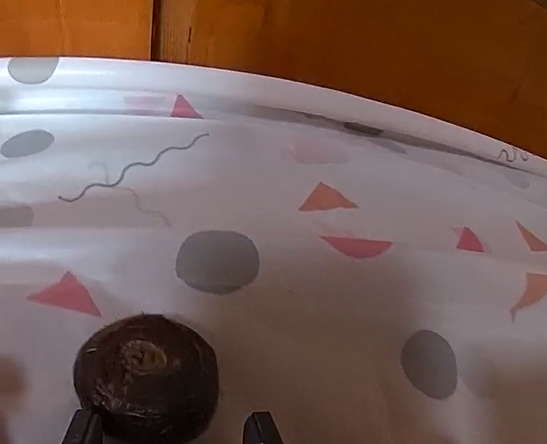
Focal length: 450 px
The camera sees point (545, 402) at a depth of 18.2 cm.
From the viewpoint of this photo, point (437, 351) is 18.2 cm away.
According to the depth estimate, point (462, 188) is 28.8 cm from the camera.
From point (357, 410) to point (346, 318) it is 4.0 cm.
